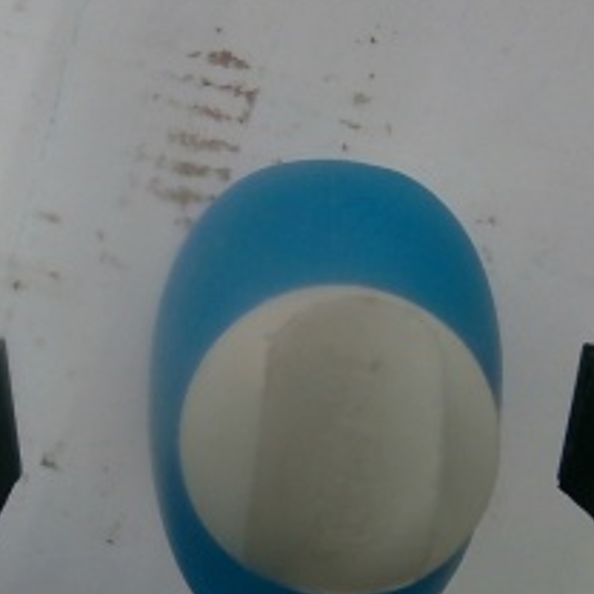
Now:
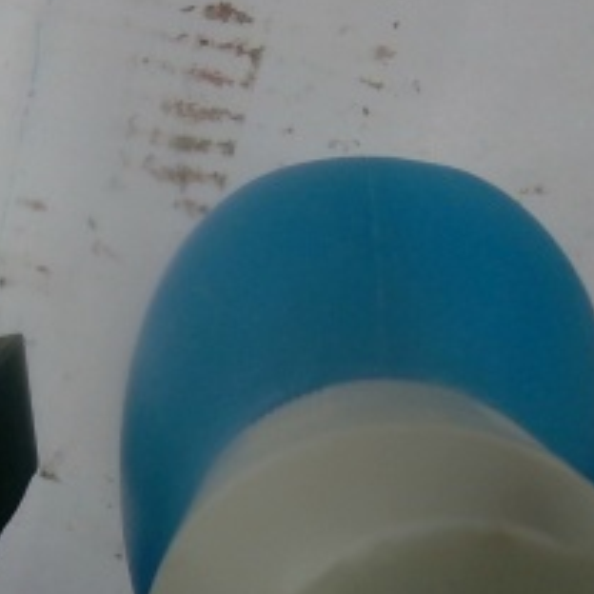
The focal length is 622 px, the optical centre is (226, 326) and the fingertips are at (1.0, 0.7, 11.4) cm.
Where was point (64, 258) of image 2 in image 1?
[74, 265]
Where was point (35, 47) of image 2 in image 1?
[59, 80]
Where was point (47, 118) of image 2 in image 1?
[65, 142]
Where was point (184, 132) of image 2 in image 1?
[186, 159]
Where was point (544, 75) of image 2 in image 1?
[497, 123]
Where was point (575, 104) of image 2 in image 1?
[523, 148]
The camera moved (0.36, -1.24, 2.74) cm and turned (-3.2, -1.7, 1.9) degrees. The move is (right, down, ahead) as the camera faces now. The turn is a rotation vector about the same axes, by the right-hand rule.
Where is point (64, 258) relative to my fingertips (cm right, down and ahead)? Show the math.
Same point in image 1: (74, 265)
Lens distortion: small
With the camera's turn undone = (74, 265) rotated by (3.2, 1.7, -1.9) degrees = (90, 235)
Disparity in x = 90 - 64 = 26 px
Pixels from centre = 90 - 226 = -136 px
Depth = (focal length * move right - pixels from centre * move ahead) / disparity = (622 * 0.36 - (-136) * 2.74) / 26 = (223.92 - (-372.64)) / 26 = 596.56 / 26 = 22.9 cm
Right of the camera = (x - centre x) * depth / focal length = (64 - 226) * 22.9 / 622 = -6.0 cm
Down from the camera = (y - centre y) * depth / focal length = (258 - 326) * 22.9 / 622 = -2.5 cm
Offset = (right, down, depth) - fingertips = (-6.0, -2.5, 22.9) - (1.0, 0.7, 11.4) = (-7.0, -3.2, 11.5) cm
Is that point where the fingertips would close? no
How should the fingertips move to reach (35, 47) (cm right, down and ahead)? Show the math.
Same point in image 1: (59, 80)
Lens distortion: small
With the camera's turn undone = (59, 80) rotated by (3.2, 1.7, -1.9) degrees = (66, 47)
Disparity in x = 66 - 35 = 31 px
Pixels from centre = 66 - 226 = -160 px
Depth = (focal length * move right - pixels from centre * move ahead) / disparity = (622 * 0.36 - (-160) * 2.74) / 31 = (223.92 - (-438.4)) / 31 = 662.32 / 31 = 21.4 cm
Right of the camera = (x - centre x) * depth / focal length = (35 - 226) * 21.4 / 622 = -6.6 cm
Down from the camera = (y - centre y) * depth / focal length = (47 - 326) * 21.4 / 622 = -9.6 cm
Offset = (right, down, depth) - fingertips = (-6.6, -9.6, 21.4) - (1.0, 0.7, 11.4) = (-7.6, -10.3, 10.0) cm
Is that point where the fingertips would close? no
